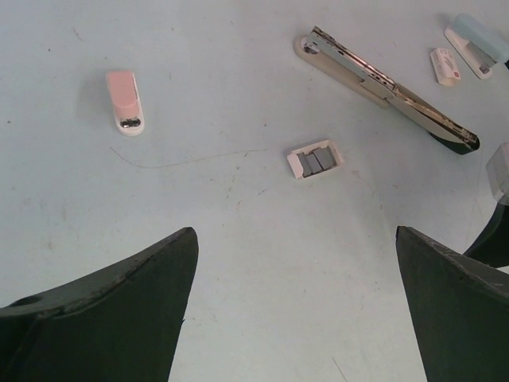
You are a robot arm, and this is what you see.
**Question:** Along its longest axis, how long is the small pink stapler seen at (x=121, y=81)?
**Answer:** 2.5 inches.

